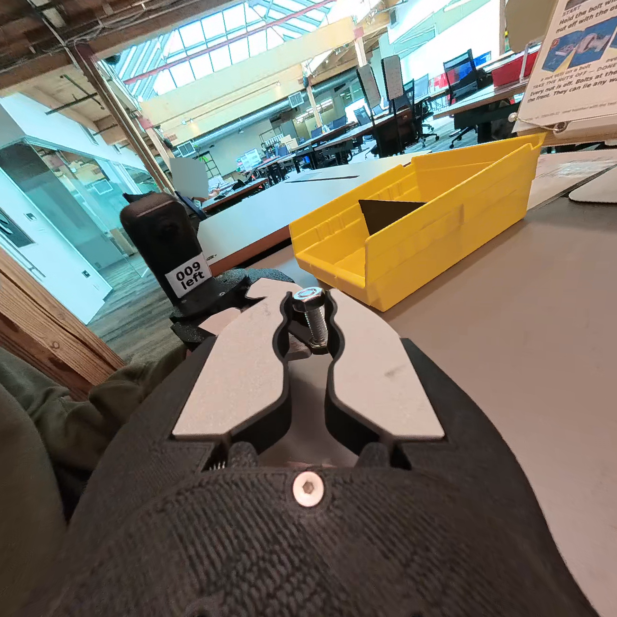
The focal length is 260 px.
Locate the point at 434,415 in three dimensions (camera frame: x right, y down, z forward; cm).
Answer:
(3.3, 2.8, 6.8)

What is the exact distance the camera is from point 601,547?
4.80 inches

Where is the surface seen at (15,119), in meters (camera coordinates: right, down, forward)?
(-3.928, -2.534, 3.468)

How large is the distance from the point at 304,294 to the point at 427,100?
5.583 m

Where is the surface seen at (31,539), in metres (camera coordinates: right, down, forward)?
(-0.163, 0.136, 0.153)

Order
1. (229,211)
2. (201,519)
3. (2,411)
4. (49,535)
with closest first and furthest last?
(201,519)
(49,535)
(2,411)
(229,211)

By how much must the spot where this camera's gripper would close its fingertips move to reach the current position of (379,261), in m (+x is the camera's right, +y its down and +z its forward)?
(0.075, -0.042, 0.129)

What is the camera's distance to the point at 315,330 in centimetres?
14.2

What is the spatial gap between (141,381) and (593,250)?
18.78 inches

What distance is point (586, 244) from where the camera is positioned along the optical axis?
28.3 cm

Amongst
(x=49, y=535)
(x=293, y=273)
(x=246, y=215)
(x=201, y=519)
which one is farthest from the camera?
(x=246, y=215)

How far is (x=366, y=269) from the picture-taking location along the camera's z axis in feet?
0.890

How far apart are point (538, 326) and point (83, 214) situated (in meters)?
5.964

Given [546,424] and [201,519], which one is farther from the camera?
[546,424]

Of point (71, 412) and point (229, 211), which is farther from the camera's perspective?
point (229, 211)

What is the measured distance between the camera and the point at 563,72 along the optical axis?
29.5 cm

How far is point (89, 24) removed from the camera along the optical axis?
332.8 centimetres

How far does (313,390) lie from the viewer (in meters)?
0.263

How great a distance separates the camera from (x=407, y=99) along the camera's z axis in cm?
322.5

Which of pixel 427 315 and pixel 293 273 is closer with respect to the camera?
pixel 427 315

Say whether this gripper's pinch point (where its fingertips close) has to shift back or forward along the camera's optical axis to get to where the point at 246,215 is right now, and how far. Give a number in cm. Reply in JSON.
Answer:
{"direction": "forward", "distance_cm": 93.8}

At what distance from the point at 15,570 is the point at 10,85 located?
569.8 centimetres

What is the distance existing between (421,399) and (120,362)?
2.970ft

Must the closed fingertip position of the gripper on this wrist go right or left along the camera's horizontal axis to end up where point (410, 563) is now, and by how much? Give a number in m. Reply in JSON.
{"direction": "right", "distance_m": 0.016}

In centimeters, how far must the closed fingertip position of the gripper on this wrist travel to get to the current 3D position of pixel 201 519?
11.0

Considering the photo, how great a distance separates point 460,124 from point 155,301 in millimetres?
3650

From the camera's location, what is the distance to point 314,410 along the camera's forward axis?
0.798 ft
